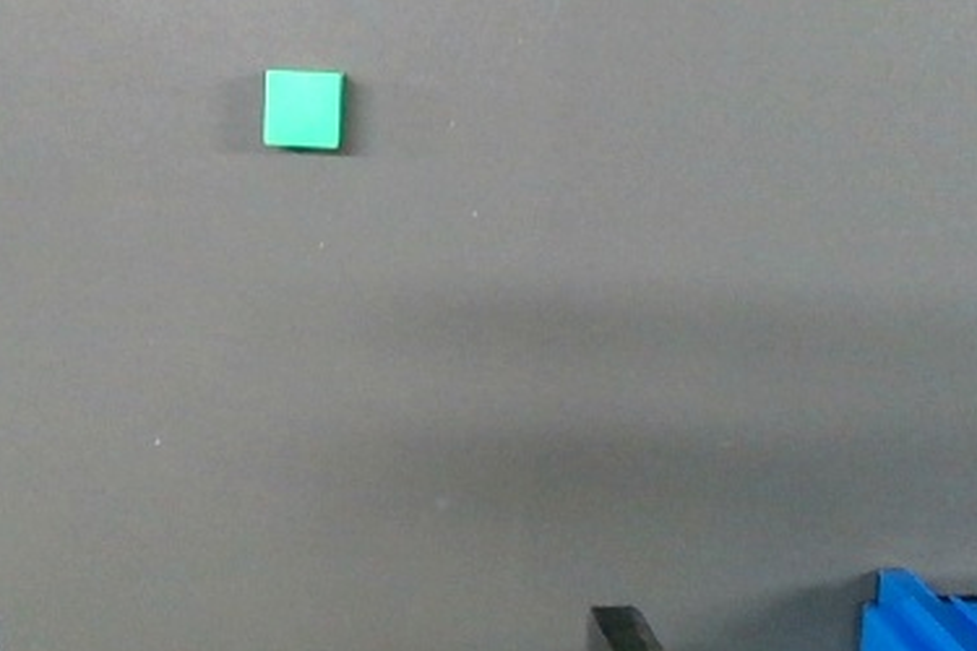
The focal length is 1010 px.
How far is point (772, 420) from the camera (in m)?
0.541
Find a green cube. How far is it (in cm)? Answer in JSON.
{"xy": [303, 100], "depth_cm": 48.0}
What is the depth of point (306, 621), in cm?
57.6
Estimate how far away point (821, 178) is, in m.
0.512
